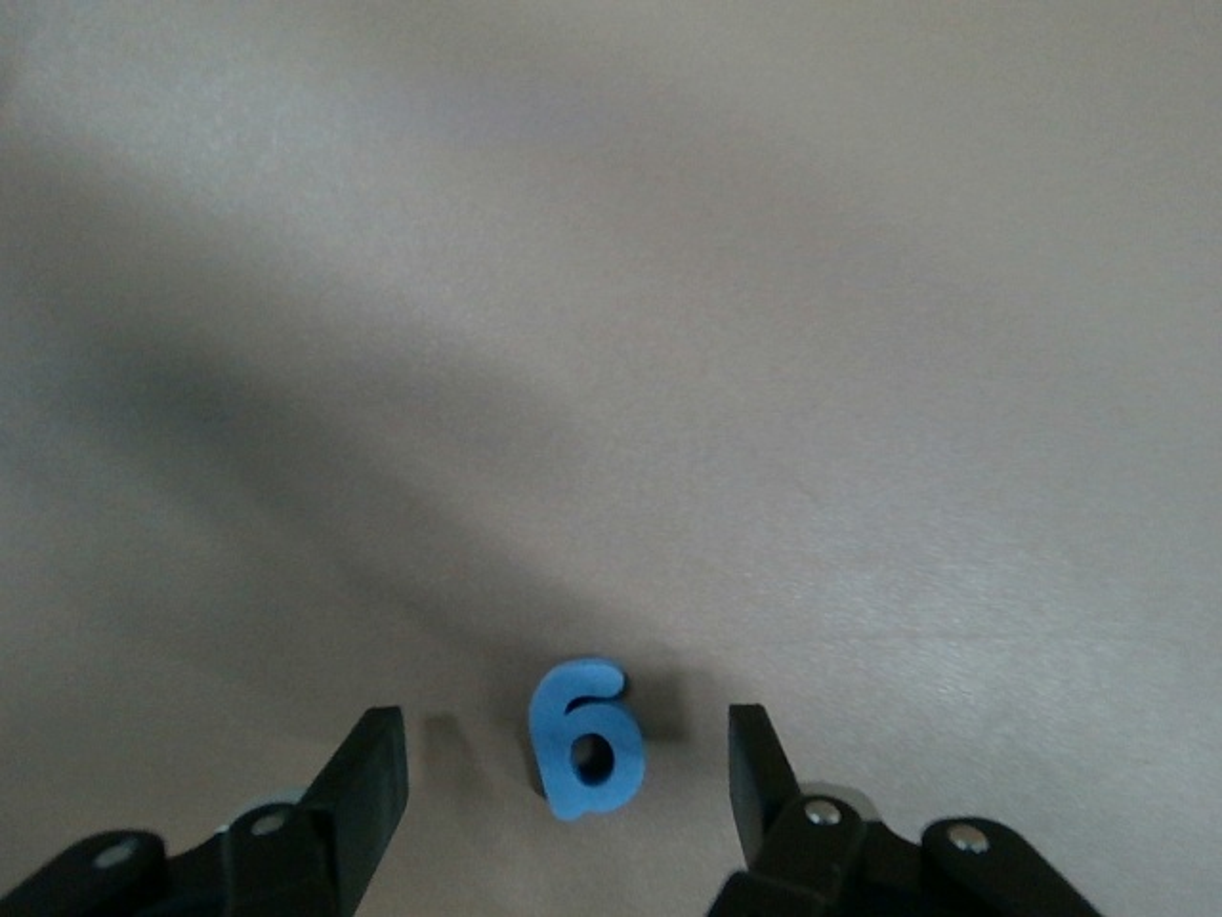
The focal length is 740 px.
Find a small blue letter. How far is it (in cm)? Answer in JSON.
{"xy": [587, 736], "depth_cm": 17.1}
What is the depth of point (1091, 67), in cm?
18.4
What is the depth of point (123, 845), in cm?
10.2
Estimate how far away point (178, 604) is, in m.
0.18
